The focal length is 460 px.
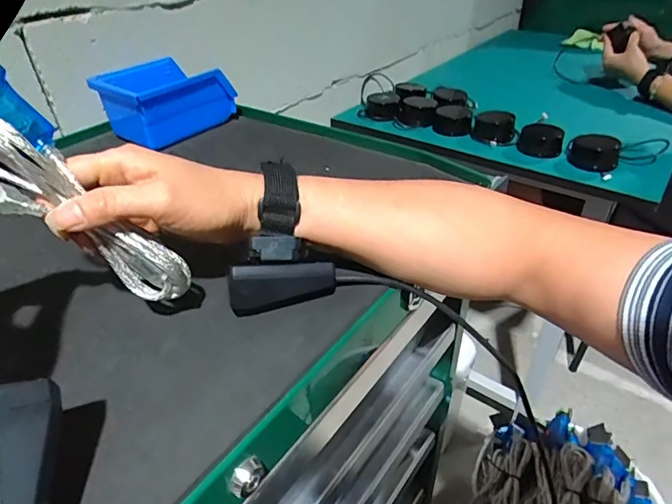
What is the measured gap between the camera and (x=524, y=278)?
318mm

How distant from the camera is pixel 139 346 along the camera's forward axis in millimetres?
292

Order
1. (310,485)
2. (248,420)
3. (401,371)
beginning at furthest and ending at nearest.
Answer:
(401,371)
(310,485)
(248,420)

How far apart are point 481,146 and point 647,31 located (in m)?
0.444

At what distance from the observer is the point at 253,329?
0.973 feet

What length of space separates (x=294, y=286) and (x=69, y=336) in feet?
0.509

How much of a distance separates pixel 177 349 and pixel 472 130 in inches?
29.26

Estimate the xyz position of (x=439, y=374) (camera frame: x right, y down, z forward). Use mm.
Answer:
(129, 153, 576)

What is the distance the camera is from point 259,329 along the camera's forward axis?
0.296 m

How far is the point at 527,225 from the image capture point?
321mm

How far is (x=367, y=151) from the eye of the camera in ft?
1.715

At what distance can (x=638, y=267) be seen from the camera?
274 mm

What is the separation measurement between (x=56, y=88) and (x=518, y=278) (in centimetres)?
56.3

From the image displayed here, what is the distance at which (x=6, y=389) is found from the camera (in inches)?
7.71

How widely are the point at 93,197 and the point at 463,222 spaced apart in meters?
0.227

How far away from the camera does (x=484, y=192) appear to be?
33.2 centimetres

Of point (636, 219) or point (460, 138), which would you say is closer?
point (460, 138)

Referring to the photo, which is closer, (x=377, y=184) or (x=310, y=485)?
(x=377, y=184)

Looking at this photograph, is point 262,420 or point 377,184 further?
point 377,184

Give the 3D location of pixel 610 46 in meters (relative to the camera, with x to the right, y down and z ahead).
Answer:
(0.615, -0.461, 1.037)

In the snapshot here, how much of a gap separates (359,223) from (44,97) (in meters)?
0.469

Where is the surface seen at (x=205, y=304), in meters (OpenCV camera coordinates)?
(-0.092, 0.037, 0.325)

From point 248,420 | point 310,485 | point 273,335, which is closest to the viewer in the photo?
point 248,420
